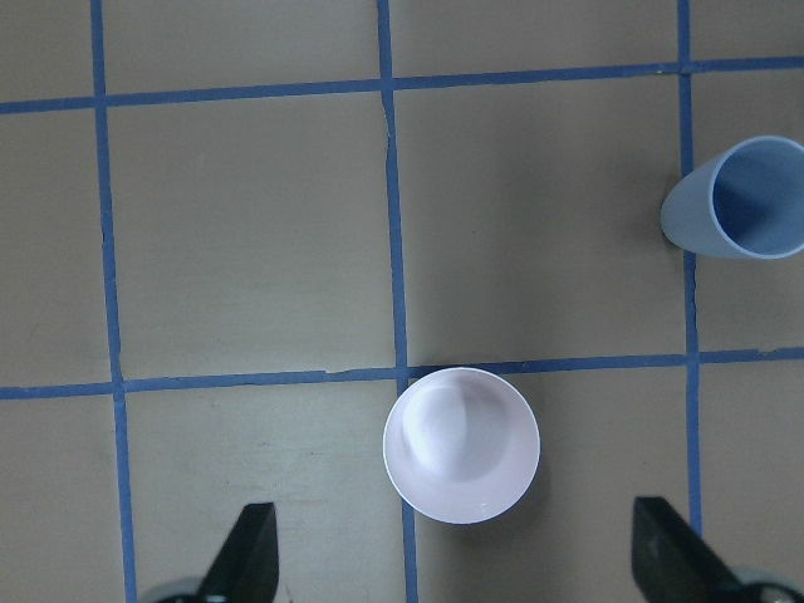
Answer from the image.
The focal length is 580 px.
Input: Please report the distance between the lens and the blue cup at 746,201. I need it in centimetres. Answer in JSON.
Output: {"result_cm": 44.5}
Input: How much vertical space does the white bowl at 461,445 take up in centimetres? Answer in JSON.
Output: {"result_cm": 4.0}
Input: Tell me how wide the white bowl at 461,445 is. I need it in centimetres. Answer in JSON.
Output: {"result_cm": 12.0}
